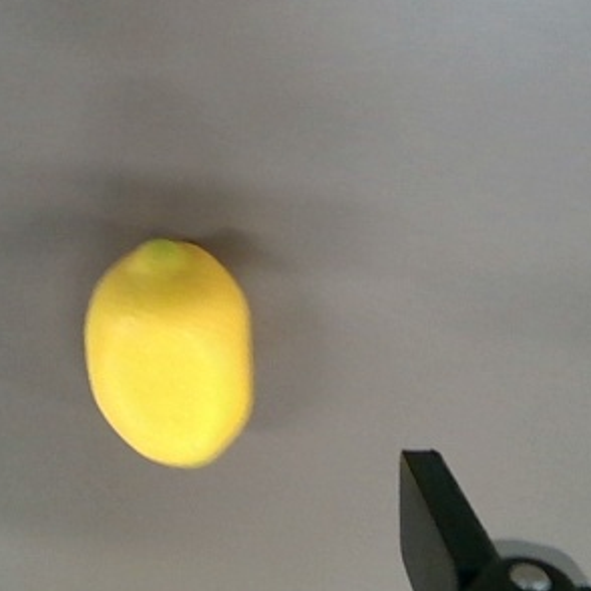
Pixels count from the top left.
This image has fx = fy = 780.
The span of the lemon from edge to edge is two inches.
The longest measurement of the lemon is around three inches.
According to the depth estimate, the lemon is eleven inches from the camera.
